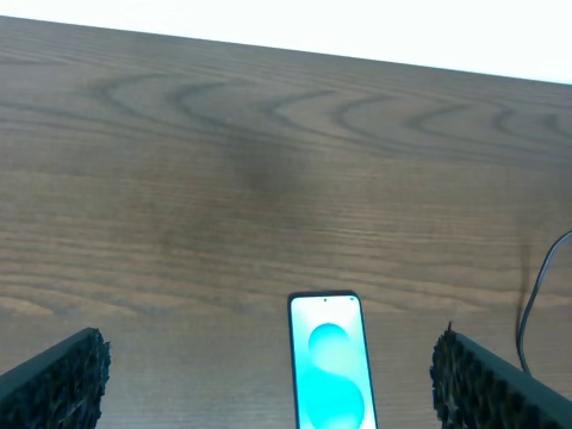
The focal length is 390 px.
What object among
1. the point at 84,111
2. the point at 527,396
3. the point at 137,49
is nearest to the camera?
the point at 527,396

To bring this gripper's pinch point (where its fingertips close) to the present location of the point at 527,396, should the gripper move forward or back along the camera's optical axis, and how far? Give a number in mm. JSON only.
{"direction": "back", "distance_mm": 31}

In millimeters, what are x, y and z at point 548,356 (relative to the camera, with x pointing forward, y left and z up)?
(435, -293, -159)

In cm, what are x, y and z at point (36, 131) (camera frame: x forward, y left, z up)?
(41.0, 27.1, 9.0)

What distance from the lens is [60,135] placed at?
16.32 inches

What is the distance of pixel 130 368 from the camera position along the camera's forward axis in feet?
1.122

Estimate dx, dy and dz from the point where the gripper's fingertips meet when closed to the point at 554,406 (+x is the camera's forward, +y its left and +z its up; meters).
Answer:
(-0.034, -0.046, 0.004)

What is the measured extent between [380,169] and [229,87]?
0.710ft

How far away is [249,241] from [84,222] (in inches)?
6.65

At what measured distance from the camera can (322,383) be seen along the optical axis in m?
0.367

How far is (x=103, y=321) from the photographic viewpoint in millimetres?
352

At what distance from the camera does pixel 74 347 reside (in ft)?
0.262

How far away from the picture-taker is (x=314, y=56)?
539 mm

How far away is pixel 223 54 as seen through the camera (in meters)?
0.506

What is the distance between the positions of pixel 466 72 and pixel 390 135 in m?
0.196

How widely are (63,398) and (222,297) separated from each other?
0.311 metres

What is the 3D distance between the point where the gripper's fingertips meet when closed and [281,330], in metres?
0.300

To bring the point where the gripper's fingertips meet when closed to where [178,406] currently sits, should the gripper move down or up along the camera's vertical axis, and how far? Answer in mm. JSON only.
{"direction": "down", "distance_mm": 137}

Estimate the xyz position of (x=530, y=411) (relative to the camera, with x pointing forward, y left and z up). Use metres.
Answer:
(0.062, -0.039, -0.032)

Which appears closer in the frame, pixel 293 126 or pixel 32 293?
pixel 32 293

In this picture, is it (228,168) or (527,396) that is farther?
(228,168)

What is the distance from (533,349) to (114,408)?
43.6cm

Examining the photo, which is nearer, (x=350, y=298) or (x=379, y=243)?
(x=350, y=298)

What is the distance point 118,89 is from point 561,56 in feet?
2.041

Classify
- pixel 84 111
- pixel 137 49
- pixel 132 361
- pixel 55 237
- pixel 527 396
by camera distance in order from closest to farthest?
pixel 527 396 < pixel 132 361 < pixel 55 237 < pixel 84 111 < pixel 137 49

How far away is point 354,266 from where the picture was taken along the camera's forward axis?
0.427m

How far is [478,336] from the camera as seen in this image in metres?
0.427
